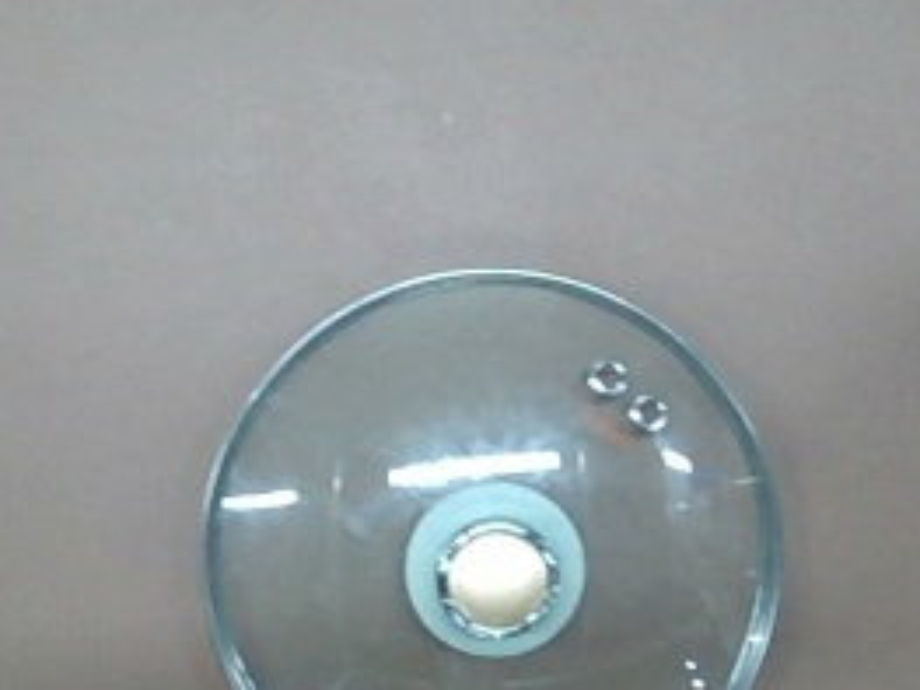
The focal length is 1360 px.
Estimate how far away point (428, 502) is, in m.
0.557
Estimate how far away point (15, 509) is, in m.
0.563
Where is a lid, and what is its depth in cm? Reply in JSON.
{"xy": [491, 558], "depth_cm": 50.3}
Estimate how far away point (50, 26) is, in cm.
54.4
